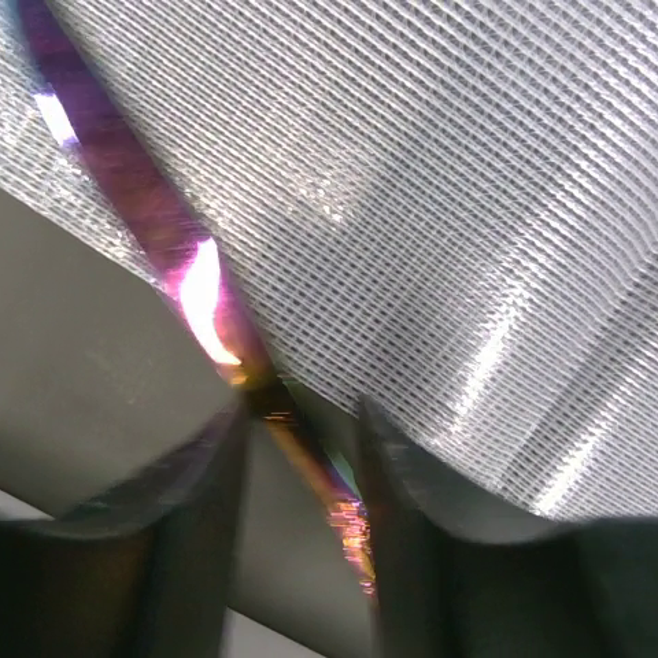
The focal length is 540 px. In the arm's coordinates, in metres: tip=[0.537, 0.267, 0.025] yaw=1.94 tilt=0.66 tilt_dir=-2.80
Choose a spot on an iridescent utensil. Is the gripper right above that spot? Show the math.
Iridescent utensil: at (82, 117)
Where the gripper would land: (301, 406)
Gap right in the picture ≈ -0.053 m
Gap up in the picture ≈ 0.075 m
Picture right, in the arm's axes = (cos(yaw), sin(yaw)) = (cos(1.94), sin(1.94)) = (-0.361, 0.933)
Picture up, in the arm's axes = (-sin(yaw), cos(yaw)) = (-0.933, -0.361)
Move = gap right × picture right + gap up × picture up = -0.053 × (-0.361, 0.933) + 0.075 × (-0.933, -0.361) = (-0.051, -0.077) m
Goal = tip + move = (0.537, 0.267) + (-0.051, -0.077) = (0.486, 0.190) m
Length of the move = √((-0.051)² + (-0.077)²) = 0.092 m
Lined up (within 0.02 m)? 0.092 ≥ 0.02, so no
